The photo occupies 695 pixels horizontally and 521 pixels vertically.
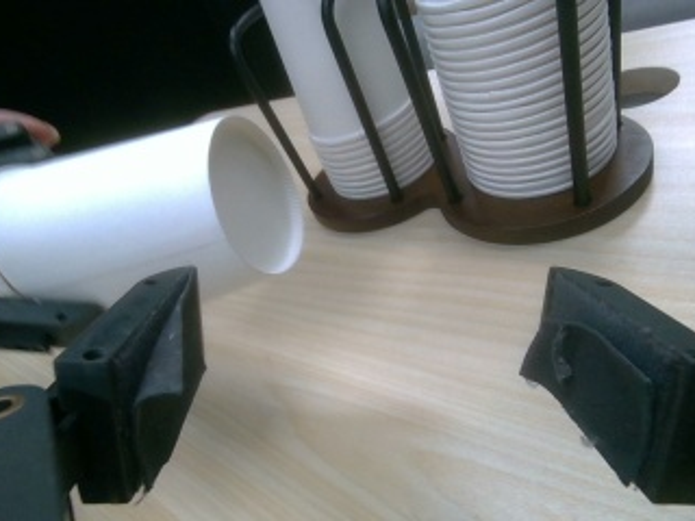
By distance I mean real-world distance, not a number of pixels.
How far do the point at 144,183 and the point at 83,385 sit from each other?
9.1 cm

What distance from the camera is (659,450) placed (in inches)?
2.76

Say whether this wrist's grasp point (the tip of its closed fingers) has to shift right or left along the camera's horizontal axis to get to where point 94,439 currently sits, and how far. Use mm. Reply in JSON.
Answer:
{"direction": "left", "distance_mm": 39}

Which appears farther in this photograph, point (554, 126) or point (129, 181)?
point (554, 126)

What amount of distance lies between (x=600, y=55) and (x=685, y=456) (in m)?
0.19

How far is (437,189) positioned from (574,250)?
8.5cm

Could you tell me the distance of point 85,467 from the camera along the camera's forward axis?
0.07m

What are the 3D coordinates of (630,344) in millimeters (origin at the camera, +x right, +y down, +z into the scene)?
(44, 13, 75)

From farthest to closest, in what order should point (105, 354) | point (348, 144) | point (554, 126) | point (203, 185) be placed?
point (348, 144) → point (554, 126) → point (203, 185) → point (105, 354)

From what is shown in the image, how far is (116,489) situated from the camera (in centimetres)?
6.6

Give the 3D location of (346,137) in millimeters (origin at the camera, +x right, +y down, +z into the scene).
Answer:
(-1, -70, 271)

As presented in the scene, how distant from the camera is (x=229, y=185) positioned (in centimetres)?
14.8

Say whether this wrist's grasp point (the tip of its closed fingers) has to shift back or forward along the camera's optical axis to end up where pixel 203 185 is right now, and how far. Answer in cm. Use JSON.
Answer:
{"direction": "forward", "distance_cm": 2.3}

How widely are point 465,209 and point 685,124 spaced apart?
4.64 inches

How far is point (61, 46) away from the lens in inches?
44.36

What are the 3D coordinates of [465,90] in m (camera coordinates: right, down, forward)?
(0.053, -0.077, 0.214)

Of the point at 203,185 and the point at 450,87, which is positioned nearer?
the point at 203,185

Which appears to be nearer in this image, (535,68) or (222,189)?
(222,189)

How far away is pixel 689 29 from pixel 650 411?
345mm

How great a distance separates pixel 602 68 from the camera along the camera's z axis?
0.684 feet

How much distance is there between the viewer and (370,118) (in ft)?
0.82

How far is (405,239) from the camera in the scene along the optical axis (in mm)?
274

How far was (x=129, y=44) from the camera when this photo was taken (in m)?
1.21

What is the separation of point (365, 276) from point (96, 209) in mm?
152

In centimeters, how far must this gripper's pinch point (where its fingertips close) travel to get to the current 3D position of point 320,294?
15.8

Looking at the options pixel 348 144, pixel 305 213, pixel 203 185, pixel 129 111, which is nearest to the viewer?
pixel 203 185

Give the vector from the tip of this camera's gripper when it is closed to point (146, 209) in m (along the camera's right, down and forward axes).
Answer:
(-0.064, -0.022, 0.026)
